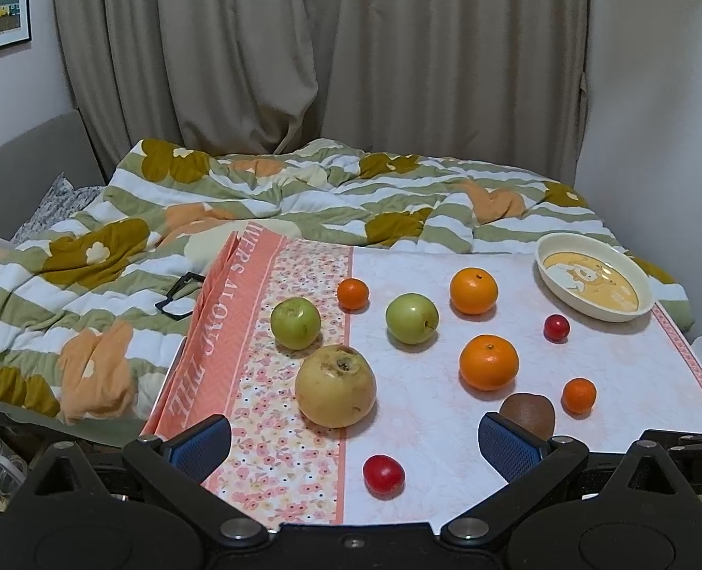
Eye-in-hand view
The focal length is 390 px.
### In this picture, how far from the camera is the point at [478, 304]?
16.8 inches.

### Okay, the point at [57, 350] versus the point at [469, 149]: which one's closer to the camera?
The point at [57, 350].

### Depth of the point at [62, 139] from the viewer?
45.9 inches.

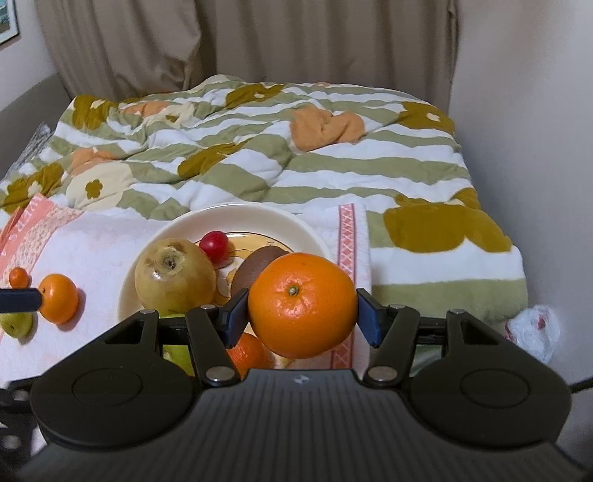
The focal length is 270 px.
### In this picture, how far from the camera is the point at [333, 197]?
21.9 inches.

### Okay, the point at [403, 184] versus the point at [264, 49]: which one's closer to the camera?
The point at [403, 184].

### Depth of the point at [74, 225] from the viewer?
13.4 inches.

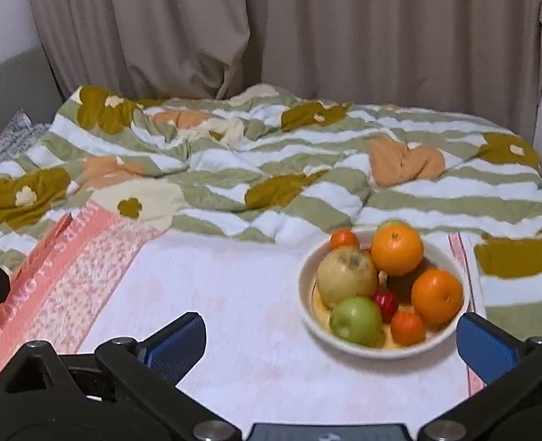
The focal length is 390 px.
### In this picture, how far from the camera is the point at [358, 133]?
46.0 inches.

### Okay, the point at [398, 338] versus the point at [123, 117]: which one's closer to the camera?
The point at [398, 338].

### Depth of the point at [126, 228] from the viewer?
25.6 inches.

